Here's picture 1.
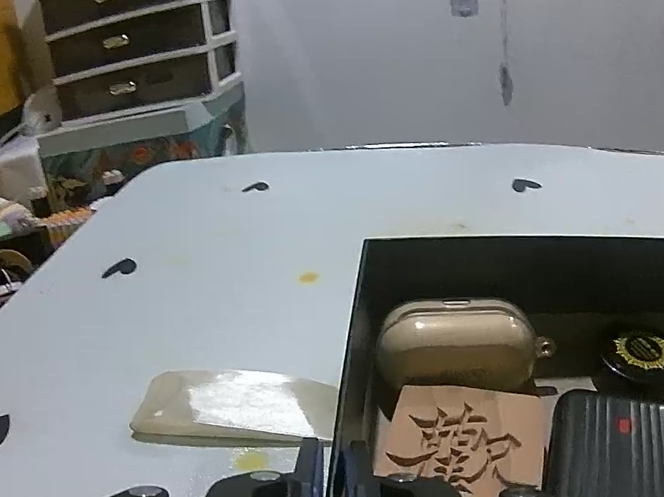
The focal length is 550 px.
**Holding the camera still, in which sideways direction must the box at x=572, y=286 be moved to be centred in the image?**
left

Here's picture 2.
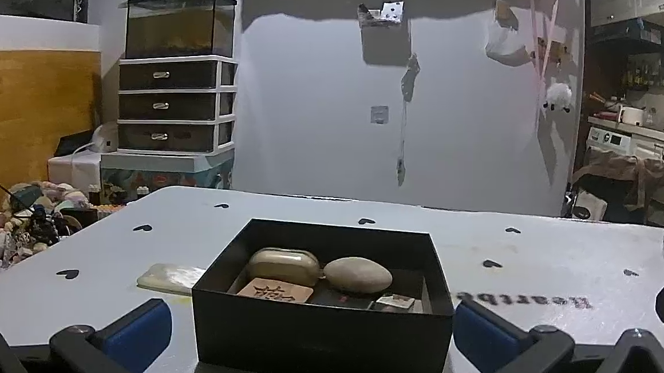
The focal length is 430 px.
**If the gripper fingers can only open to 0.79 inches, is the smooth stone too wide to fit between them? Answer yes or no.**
Yes

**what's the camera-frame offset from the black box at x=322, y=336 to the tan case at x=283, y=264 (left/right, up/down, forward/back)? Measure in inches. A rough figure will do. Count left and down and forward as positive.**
+1, -1, +5

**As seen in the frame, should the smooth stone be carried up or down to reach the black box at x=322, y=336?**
down

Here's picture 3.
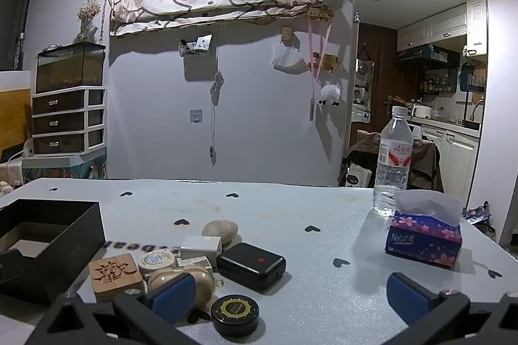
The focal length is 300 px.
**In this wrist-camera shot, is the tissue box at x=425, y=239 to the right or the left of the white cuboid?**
right

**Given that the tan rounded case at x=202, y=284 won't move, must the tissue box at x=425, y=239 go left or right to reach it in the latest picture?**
left

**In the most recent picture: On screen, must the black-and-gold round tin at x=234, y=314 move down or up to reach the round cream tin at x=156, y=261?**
up

